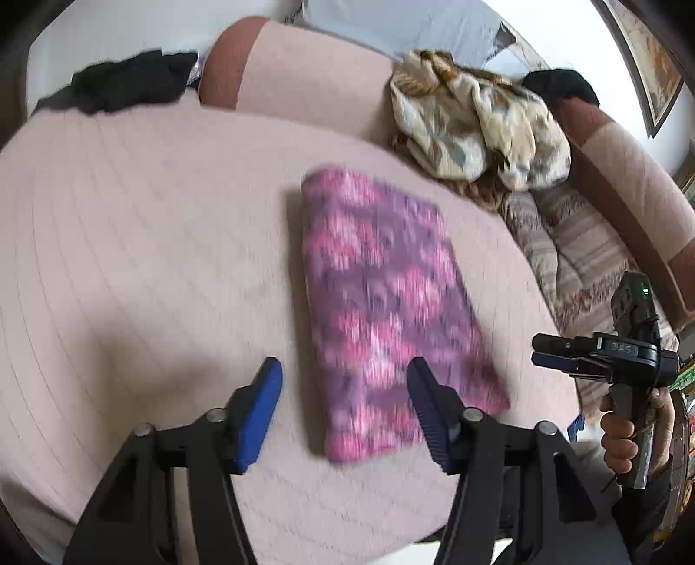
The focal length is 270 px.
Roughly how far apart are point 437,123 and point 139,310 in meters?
0.608

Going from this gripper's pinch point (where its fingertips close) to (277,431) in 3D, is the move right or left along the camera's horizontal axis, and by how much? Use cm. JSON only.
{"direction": "left", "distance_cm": 5.1}

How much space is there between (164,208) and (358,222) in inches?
8.64

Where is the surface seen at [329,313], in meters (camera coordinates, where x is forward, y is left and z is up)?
(0.216, 0.013, -0.019)

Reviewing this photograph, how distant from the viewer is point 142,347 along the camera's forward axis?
167mm

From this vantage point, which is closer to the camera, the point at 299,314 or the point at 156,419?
the point at 156,419

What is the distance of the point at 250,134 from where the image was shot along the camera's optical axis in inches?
15.04

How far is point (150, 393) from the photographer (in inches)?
6.04

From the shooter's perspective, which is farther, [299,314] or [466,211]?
[466,211]

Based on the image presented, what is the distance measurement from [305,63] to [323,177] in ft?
1.217

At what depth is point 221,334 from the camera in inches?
8.05

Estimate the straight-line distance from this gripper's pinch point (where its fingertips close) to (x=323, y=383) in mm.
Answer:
74

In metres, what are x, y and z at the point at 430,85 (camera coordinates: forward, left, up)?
(0.433, -0.185, 0.445)

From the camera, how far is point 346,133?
0.529 metres

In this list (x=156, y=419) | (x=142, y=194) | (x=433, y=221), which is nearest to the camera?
(x=156, y=419)

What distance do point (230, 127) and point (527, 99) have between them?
2.178 ft

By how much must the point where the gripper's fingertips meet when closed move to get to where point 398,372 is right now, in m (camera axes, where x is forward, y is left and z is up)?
(0.077, -0.044, -0.032)

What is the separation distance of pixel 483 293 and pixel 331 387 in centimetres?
31.3

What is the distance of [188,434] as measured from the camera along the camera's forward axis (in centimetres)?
7.8

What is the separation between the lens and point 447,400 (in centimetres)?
8.2

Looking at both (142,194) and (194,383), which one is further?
(142,194)

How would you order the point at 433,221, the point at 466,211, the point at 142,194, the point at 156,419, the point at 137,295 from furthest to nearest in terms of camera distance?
1. the point at 466,211
2. the point at 433,221
3. the point at 142,194
4. the point at 137,295
5. the point at 156,419

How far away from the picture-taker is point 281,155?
0.373 metres

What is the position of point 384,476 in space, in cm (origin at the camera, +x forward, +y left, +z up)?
(18.7, -3.4, -15.9)

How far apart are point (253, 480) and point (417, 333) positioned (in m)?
0.187

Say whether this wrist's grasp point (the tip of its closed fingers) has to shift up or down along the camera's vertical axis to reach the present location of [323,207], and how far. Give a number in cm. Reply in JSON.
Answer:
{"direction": "up", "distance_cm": 11.9}

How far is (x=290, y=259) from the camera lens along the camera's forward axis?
0.898 ft
